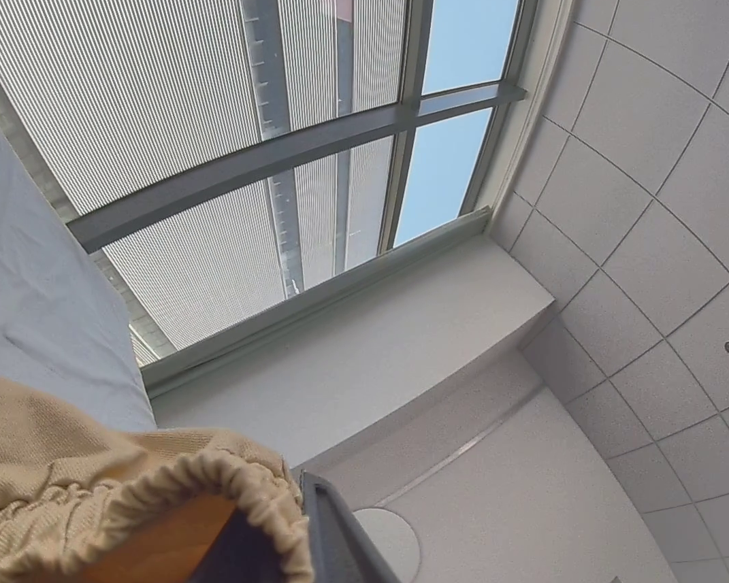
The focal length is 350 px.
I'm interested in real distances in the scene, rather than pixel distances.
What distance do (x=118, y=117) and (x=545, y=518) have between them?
360.0cm

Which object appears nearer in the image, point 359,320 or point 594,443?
point 359,320

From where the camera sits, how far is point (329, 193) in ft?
5.906

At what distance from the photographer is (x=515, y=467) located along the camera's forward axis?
2.610 metres

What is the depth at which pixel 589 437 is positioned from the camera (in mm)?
2781

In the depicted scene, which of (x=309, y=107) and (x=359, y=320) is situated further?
(x=359, y=320)

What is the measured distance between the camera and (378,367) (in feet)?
7.164

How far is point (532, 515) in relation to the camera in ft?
7.877

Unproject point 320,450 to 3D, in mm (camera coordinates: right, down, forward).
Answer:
(-217, 882, 1853)

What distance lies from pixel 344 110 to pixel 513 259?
1.926 m

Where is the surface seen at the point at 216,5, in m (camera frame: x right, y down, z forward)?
(-0.433, -0.952, 0.892)

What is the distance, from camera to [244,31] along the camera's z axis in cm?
102.2

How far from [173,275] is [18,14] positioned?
1219mm

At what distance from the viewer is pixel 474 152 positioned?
97.09 inches

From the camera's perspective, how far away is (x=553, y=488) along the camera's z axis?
253.8cm

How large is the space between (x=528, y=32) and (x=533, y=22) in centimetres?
7.3

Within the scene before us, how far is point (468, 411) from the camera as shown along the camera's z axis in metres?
2.820

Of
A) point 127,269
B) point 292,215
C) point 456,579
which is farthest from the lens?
point 456,579

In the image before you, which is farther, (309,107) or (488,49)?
(488,49)

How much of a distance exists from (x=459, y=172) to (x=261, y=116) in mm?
1621

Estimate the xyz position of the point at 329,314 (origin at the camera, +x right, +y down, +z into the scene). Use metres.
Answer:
(-0.231, 0.152, 2.330)

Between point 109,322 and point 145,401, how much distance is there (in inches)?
12.36

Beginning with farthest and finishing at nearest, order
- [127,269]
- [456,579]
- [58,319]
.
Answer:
[456,579], [127,269], [58,319]
